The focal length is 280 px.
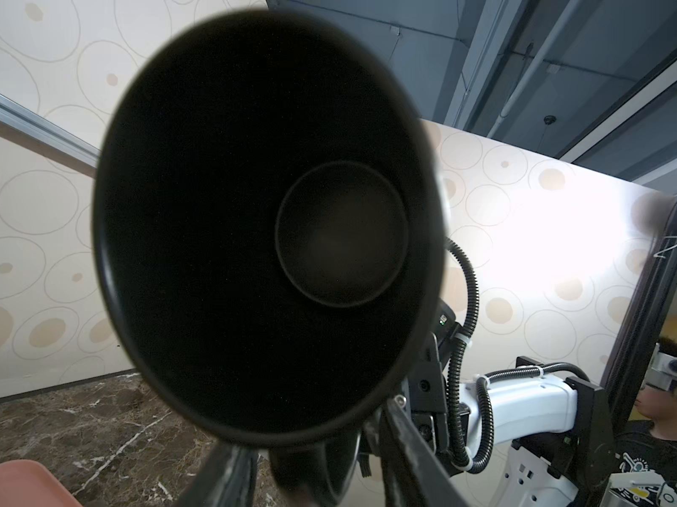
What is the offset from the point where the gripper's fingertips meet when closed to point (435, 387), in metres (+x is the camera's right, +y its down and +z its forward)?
(0.067, 0.026, 0.086)

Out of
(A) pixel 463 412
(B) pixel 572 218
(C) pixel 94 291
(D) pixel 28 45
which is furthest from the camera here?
(B) pixel 572 218

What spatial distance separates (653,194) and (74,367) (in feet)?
4.472

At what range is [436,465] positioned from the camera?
68 mm

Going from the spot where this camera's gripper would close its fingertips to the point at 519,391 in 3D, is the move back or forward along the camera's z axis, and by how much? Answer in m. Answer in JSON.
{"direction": "forward", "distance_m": 0.238}

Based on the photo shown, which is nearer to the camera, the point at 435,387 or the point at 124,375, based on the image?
the point at 435,387

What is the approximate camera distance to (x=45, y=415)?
1.502 ft

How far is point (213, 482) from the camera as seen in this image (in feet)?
0.196

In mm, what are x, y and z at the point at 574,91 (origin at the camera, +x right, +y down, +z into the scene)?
(2112, -1367, 2732)

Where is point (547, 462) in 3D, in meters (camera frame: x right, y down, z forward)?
(0.258, 0.243, 0.374)

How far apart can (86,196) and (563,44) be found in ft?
10.989

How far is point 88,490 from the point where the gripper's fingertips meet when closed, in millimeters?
541

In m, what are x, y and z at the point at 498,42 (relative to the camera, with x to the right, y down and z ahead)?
(1.178, -1.474, 2.212)

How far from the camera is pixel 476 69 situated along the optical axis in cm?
244.3

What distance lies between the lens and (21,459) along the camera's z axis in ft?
1.240

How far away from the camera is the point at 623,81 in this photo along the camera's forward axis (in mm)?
2507

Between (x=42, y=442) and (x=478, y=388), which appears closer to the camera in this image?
(x=478, y=388)

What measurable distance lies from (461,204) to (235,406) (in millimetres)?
797

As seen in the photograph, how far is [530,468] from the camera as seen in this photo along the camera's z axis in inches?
14.99

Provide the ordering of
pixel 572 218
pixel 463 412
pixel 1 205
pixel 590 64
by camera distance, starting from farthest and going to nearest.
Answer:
pixel 590 64
pixel 572 218
pixel 1 205
pixel 463 412

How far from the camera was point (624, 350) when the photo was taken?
656 millimetres

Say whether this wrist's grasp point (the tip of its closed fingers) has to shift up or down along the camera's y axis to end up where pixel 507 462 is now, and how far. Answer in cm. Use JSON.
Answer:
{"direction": "down", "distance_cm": 21.5}

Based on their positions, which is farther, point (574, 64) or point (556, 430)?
point (574, 64)

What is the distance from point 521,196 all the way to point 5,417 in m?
1.118

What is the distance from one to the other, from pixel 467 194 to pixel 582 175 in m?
0.262

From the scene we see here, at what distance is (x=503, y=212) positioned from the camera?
750 millimetres

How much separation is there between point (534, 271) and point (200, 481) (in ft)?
2.707
